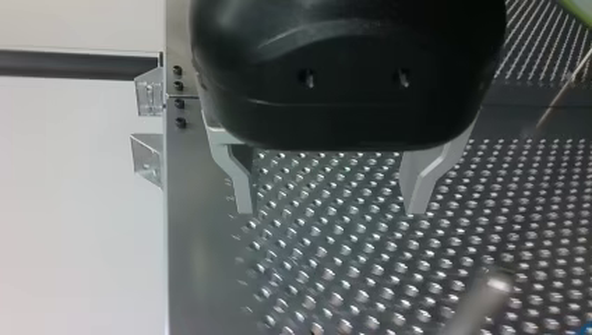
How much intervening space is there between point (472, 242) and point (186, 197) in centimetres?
24.7

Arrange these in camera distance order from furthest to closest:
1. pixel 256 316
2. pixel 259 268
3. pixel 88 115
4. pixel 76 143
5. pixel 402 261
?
pixel 88 115
pixel 76 143
pixel 402 261
pixel 259 268
pixel 256 316

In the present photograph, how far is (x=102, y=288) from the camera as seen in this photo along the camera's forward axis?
30.6 cm

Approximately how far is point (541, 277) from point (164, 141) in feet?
1.145

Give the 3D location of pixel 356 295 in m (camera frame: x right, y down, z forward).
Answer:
(0.041, 0.084, 0.310)

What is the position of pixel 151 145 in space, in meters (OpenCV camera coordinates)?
(-0.141, -0.033, 0.401)

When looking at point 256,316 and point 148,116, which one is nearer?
point 256,316

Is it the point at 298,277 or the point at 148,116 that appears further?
the point at 148,116

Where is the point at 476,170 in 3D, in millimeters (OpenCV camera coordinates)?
(181, -10, 438)

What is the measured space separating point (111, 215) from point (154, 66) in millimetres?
237

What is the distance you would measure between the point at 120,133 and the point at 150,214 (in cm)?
11.8

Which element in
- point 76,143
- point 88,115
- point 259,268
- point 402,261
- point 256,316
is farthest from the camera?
point 88,115

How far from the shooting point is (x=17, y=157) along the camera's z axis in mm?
379

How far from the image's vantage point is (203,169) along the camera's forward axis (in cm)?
37.0

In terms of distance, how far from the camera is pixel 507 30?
0.733 m

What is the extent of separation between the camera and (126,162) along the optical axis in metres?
0.402

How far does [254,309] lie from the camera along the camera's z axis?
0.287m

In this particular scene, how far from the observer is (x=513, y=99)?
1.838ft

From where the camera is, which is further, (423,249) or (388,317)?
(423,249)

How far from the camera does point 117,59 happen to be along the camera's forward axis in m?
0.509

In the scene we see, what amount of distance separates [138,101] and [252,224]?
0.232 meters

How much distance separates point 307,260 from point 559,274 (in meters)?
0.218

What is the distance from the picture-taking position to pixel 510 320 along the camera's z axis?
1.038ft
